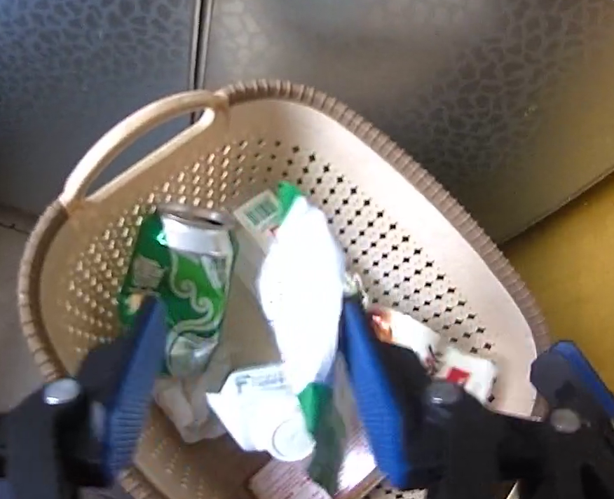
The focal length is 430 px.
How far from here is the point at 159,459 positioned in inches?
7.93

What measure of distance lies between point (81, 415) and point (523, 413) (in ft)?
0.854

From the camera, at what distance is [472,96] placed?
28.4 centimetres

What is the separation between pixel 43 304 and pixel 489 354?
284mm

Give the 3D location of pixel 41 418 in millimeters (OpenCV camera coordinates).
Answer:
(-47, 32, 63)

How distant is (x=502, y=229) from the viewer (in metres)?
0.460

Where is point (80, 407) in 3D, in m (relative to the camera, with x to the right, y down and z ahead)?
(-0.042, 0.031, 0.070)

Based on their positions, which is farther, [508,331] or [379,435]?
[508,331]

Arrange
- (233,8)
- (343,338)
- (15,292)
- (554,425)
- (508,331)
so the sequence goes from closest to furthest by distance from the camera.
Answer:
(554,425), (343,338), (233,8), (508,331), (15,292)

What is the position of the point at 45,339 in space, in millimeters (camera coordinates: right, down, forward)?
(-121, 46, 173)

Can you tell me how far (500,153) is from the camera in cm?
33.9

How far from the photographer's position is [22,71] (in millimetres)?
298

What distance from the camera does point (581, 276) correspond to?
381 millimetres

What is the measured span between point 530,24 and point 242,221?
0.238 m

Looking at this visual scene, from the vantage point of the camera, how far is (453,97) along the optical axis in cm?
28.9

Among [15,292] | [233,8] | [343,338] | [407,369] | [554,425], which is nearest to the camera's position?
[554,425]

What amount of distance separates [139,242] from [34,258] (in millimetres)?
80

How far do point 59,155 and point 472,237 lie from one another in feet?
1.441

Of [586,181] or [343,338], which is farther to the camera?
[586,181]

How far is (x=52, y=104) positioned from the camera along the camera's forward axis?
1.127 ft

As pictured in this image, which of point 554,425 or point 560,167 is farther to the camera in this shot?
point 560,167

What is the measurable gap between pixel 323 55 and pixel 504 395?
0.263 m

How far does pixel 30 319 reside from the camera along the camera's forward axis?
0.564 feet
